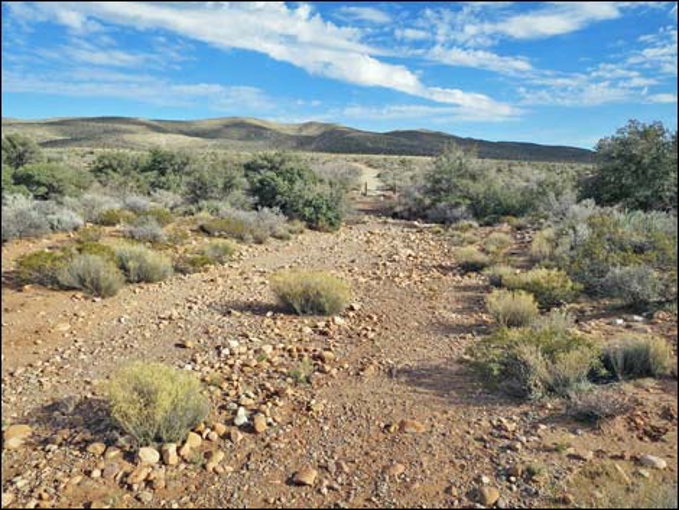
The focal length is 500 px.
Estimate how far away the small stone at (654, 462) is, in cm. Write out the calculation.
Endpoints: (638, 458), (667, 465)
Real span ≈ 22.5 cm
Apparent span = √((667 - 638)² + (465 - 458)²) = 30 px
Distance = focal length × real span / apparent span = 500 × 22.5 / 30 = 375.0 cm
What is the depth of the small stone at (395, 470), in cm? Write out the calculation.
Endpoints: (384, 470), (404, 470)
Real span ≈ 15.7 cm
Apparent span = 404 - 384 = 20 px
Distance = focal length × real span / apparent span = 500 × 15.7 / 20 = 392.5 cm
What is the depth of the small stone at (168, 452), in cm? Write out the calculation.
Endpoints: (170, 442), (170, 465)
Real span ≈ 18.3 cm
Apparent span = 465 - 442 = 23 px
Distance = focal length × real span / apparent span = 500 × 18.3 / 23 = 397.8 cm
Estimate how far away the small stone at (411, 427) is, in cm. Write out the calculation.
Endpoints: (398, 427), (425, 427)
Real span ≈ 24.4 cm
Apparent span = 425 - 398 = 27 px
Distance = focal length × real span / apparent span = 500 × 24.4 / 27 = 451.9 cm
